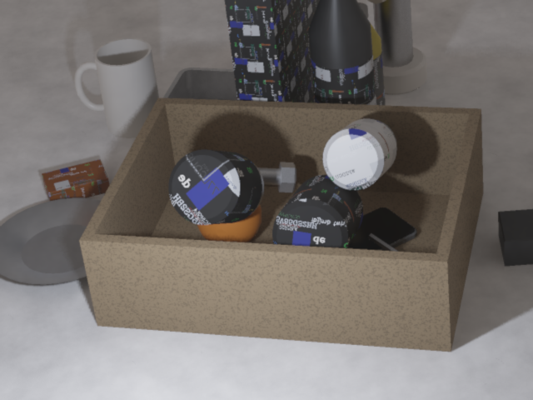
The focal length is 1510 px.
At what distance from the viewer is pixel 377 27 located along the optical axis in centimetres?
202.5

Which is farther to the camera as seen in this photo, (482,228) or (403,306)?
(482,228)

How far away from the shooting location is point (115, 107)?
2.009 metres

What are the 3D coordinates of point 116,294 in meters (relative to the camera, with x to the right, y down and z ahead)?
(-0.166, 0.105, 1.669)

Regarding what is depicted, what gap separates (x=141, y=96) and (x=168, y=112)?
0.144m

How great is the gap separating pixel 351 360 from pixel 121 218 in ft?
1.046

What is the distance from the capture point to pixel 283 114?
5.999 feet

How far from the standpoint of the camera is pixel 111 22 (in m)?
2.319

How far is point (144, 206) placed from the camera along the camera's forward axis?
1.802 metres

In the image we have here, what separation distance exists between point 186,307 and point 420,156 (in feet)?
1.183

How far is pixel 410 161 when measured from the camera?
1.825 metres

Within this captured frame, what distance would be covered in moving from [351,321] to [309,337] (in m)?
0.055

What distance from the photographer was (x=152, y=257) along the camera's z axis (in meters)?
1.625

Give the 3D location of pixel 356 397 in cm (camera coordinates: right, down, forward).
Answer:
(9.3, 20.5, 156.1)

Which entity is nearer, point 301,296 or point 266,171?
point 301,296

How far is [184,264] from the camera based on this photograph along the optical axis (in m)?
1.621
